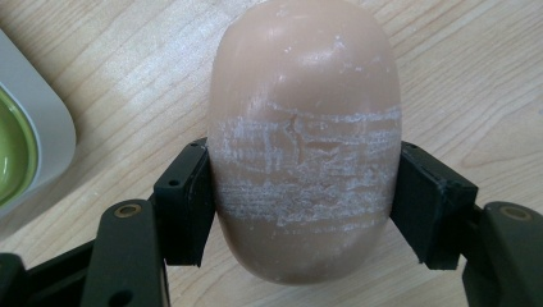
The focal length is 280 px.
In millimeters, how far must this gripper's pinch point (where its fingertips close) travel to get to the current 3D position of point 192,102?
48

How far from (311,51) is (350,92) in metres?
0.014

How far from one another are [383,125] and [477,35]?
68mm

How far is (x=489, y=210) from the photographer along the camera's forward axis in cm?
6.6

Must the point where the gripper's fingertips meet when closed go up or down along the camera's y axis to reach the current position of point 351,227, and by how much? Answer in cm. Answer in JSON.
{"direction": "down", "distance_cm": 1.9}

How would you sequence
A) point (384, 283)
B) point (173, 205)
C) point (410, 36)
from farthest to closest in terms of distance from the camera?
1. point (384, 283)
2. point (410, 36)
3. point (173, 205)

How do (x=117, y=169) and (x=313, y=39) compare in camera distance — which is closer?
(x=313, y=39)

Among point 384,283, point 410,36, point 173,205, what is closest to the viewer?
point 173,205

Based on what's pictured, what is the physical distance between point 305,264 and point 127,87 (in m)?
0.095

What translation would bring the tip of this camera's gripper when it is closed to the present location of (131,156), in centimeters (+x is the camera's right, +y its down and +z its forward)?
(-7.1, -0.1, 0.8)

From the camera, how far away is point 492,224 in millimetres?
62

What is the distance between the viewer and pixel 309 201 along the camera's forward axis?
0.246ft

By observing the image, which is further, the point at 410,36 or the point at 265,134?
the point at 410,36

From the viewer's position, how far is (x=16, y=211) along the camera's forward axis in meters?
0.128

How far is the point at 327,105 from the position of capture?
6.9 cm

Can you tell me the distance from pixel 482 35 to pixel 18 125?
16.3 cm

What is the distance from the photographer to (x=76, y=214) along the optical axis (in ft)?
0.420

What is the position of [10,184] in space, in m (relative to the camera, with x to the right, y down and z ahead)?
(-0.081, 0.010, 0.086)

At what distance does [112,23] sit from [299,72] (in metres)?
0.082

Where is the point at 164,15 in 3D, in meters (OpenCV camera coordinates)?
(-0.040, -0.052, 0.104)

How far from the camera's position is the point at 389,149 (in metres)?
0.077

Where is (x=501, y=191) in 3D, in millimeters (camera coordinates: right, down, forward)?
(101, 17, 122)

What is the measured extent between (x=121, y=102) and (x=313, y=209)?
90 millimetres

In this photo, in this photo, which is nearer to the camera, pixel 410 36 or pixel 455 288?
pixel 410 36

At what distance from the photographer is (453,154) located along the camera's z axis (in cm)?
11.7

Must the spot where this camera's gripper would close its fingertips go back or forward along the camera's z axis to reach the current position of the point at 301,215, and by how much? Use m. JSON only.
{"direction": "back", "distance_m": 0.035}

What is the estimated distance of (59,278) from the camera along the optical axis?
61mm
